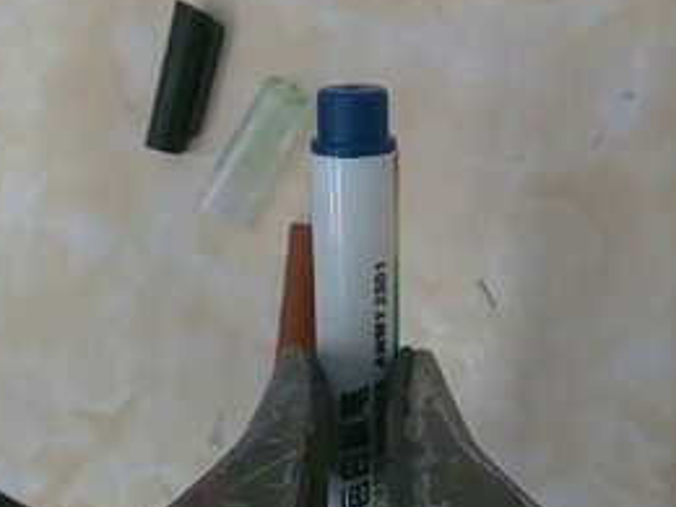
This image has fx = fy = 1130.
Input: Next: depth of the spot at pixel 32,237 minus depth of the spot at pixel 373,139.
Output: 8.8 inches
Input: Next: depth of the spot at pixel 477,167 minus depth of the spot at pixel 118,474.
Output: -2.6 inches
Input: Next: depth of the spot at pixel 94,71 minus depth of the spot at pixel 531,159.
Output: 3.3 inches
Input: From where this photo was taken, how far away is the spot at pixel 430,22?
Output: 10.8 inches
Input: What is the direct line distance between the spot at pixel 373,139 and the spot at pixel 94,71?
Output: 8.9 inches
